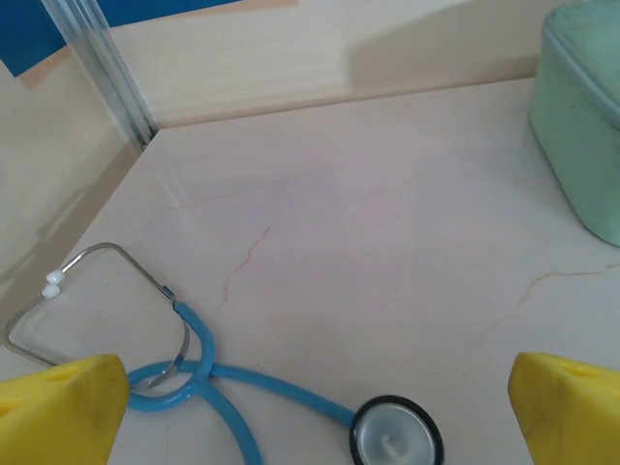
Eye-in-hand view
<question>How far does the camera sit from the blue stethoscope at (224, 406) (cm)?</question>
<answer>Around 22.1 centimeters.</answer>
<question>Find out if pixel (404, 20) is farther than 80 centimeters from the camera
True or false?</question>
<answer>False.</answer>
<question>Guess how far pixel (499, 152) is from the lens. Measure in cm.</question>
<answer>Around 35.3 centimeters.</answer>
